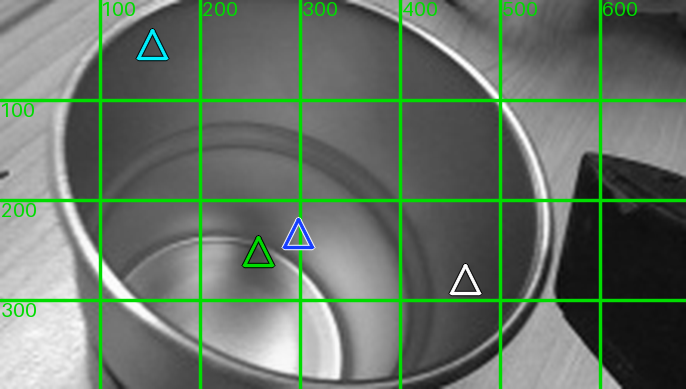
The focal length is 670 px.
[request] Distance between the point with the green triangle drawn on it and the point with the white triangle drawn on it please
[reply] approximately 6.4 centimeters
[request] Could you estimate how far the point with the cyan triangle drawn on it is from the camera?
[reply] approximately 11.9 centimeters
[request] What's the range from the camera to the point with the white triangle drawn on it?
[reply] approximately 13.0 centimeters
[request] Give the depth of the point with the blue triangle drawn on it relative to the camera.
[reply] approximately 17.0 centimeters
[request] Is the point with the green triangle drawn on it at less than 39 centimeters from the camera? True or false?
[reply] true
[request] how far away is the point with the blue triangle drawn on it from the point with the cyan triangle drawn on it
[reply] approximately 6.7 centimeters
